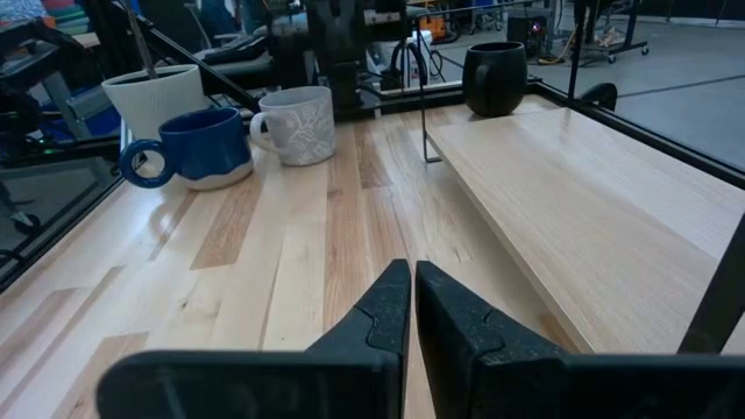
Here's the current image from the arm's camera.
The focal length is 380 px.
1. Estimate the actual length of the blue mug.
17.0 centimetres.
